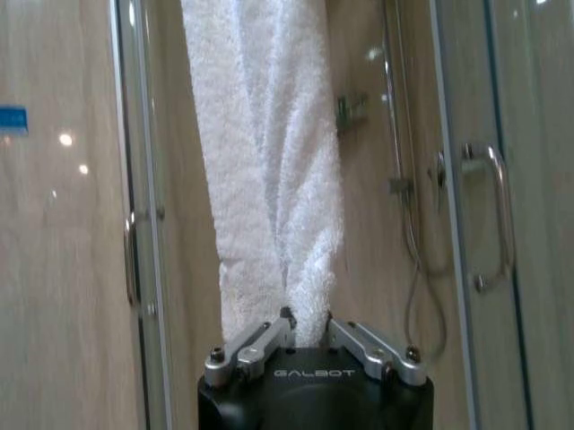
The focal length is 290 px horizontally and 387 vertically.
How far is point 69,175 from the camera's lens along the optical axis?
2.894ft

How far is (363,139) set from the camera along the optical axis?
120.5 centimetres

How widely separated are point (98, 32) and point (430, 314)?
4.208 feet

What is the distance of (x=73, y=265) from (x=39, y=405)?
30.2 cm

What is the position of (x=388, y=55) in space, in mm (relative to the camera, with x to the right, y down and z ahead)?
(354, -449, 1051)

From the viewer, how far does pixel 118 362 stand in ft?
2.994

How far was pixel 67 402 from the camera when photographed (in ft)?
2.794

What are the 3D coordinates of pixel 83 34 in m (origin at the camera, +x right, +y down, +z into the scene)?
(-0.652, -0.440, 0.912)

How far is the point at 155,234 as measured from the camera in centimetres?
55.5

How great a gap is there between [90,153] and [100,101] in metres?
0.131

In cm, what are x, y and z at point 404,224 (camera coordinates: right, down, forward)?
(40.4, 1.0, 104.1)

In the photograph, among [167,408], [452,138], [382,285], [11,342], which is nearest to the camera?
[452,138]

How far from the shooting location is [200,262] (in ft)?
3.303

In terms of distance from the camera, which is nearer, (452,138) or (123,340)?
(452,138)

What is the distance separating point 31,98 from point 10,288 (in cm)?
41.5

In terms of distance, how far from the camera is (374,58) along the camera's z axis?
1.121 metres

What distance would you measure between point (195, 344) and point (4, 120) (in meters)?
0.738

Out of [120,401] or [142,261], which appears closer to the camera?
[142,261]

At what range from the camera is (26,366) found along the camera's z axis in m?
0.816

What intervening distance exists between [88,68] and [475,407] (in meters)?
1.176

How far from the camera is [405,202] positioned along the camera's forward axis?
1027 millimetres

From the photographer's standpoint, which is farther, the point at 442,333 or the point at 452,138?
the point at 442,333

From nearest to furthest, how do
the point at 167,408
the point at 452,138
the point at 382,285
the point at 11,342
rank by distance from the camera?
the point at 452,138
the point at 167,408
the point at 11,342
the point at 382,285
